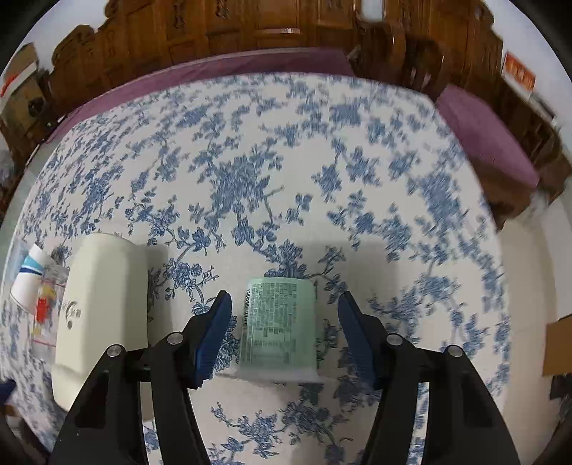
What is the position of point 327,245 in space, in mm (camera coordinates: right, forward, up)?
(36, 186, -3)

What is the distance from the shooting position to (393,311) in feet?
0.522

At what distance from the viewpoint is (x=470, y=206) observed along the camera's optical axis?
0.658ft

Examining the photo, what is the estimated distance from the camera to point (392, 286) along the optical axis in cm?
16.8

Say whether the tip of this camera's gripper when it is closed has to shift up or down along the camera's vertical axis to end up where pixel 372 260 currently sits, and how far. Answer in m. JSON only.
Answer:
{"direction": "up", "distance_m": 0.020}

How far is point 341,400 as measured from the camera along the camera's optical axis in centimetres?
13.2

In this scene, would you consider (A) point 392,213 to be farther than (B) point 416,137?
No

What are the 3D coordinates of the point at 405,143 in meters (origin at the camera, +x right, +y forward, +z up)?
(0.162, 0.242, 0.131)

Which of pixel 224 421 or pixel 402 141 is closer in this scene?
pixel 224 421

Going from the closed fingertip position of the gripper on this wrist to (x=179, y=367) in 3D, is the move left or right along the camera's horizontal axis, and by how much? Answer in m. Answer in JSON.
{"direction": "left", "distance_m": 0.038}

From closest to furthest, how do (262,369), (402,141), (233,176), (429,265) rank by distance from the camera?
(262,369) → (429,265) → (233,176) → (402,141)

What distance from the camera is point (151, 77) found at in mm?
695

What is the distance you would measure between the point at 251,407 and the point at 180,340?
0.107 m

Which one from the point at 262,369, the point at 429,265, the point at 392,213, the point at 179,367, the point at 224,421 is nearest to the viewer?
the point at 179,367

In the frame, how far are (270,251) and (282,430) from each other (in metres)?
0.150

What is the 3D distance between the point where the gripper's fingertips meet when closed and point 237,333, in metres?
0.058

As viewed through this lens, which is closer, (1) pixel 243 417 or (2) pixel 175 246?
(1) pixel 243 417

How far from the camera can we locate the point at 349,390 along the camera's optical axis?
135 millimetres

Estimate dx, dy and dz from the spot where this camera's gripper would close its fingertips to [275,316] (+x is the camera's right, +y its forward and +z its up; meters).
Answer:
(-0.006, -0.013, -0.005)

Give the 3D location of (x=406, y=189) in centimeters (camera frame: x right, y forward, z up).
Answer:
(13.3, 21.0, 5.7)

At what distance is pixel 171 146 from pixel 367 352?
1.019ft

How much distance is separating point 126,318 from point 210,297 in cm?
7.2

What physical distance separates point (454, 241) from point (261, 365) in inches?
8.56

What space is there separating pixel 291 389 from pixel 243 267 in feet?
0.346

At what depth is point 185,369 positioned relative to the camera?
62 millimetres

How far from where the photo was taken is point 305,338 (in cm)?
11.2

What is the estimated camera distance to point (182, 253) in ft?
0.613
